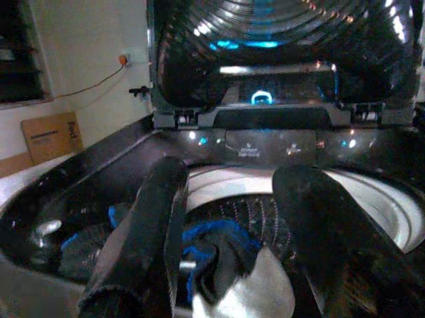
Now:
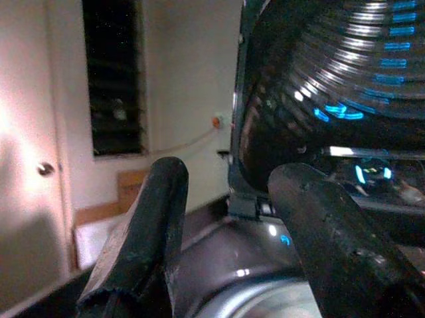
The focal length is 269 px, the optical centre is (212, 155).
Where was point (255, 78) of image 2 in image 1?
[163, 17]
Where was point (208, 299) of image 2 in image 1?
hidden
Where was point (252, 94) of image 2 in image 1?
[162, 30]
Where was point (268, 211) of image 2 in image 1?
[183, 121]
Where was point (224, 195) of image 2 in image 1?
[149, 115]
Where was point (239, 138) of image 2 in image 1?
[156, 65]
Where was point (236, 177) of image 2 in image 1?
[157, 98]
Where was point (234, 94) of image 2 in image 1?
[147, 29]
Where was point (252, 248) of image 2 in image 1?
[175, 149]
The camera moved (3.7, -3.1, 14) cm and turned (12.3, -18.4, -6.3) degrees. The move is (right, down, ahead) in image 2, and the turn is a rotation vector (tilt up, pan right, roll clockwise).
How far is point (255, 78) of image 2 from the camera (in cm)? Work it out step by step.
Match in image 1: (163, 17)
Lens distortion: small
Corrected for the turn = (163, 17) rotated by (-12.3, 18.4, 6.3) degrees = (262, 84)
Parallax in x = 262 − 255 = 7 px, too small to triangulate
Estimated depth ≈ 39.2 cm
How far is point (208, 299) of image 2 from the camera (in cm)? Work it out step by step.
Match in image 1: hidden, so can't triangulate
Estimated depth ≈ 33.7 cm
